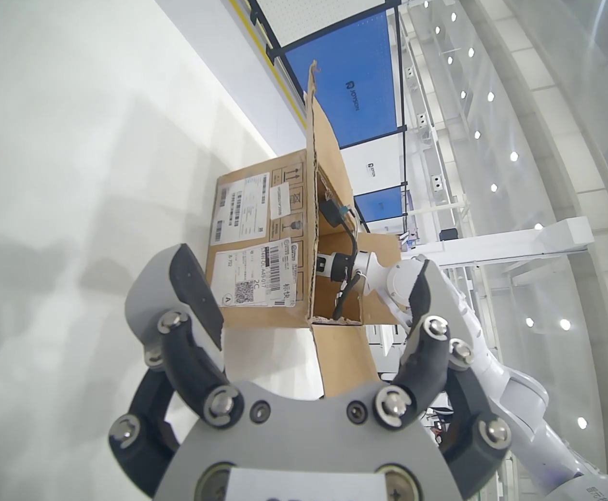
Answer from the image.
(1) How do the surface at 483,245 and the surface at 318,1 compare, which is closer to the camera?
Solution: the surface at 318,1
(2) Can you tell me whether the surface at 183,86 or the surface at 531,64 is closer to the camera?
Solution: the surface at 183,86
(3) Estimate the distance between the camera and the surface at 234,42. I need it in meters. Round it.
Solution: 1.5 meters
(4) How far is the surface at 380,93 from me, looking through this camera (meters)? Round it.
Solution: 2.4 meters
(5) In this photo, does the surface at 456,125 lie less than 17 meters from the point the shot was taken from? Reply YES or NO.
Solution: YES
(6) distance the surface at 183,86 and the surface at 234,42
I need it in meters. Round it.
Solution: 1.7 meters
